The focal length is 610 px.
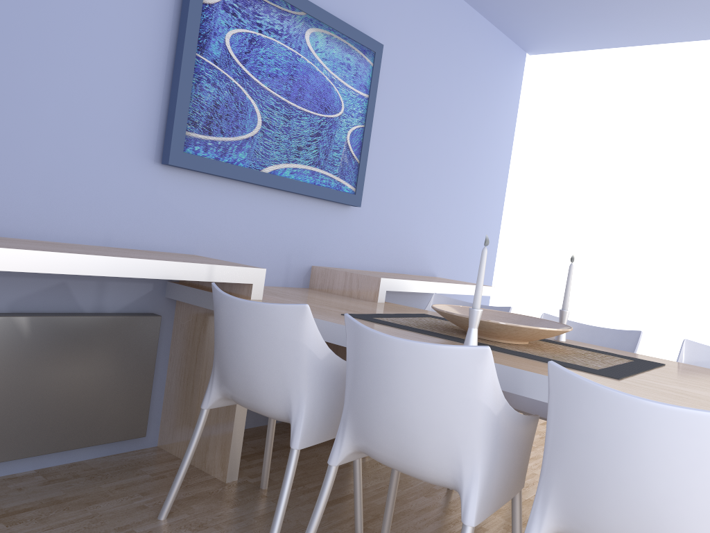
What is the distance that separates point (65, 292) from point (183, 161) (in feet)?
2.23

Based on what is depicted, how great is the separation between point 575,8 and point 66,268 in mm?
3576

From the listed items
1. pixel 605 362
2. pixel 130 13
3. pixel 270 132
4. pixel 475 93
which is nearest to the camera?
pixel 605 362

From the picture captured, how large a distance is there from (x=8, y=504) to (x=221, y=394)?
0.75 metres

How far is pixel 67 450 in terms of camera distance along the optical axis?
2.26 m

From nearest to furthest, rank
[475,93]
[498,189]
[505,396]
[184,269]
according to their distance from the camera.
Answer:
[184,269] → [505,396] → [475,93] → [498,189]

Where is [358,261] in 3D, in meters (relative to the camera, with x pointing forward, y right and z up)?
(3.58, 0.02, 0.03)

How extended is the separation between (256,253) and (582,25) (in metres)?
2.89

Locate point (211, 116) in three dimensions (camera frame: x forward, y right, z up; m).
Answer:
(2.57, -0.60, 0.63)

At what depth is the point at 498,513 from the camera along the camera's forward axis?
8.06 ft

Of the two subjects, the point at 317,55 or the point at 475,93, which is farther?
the point at 475,93

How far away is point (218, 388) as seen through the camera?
205 cm

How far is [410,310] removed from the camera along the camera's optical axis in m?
2.83

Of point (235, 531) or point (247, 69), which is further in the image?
point (247, 69)

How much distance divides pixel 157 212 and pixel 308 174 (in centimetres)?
84

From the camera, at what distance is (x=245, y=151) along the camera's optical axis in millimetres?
2736

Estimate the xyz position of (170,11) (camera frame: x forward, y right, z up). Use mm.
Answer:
(2440, -730, 1011)

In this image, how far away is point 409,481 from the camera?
2658 millimetres

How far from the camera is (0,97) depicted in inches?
78.9

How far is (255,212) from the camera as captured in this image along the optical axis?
115 inches

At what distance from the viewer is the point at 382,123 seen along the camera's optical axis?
3590 millimetres

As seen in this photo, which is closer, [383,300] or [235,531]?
[235,531]

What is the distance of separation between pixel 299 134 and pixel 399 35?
3.58 feet
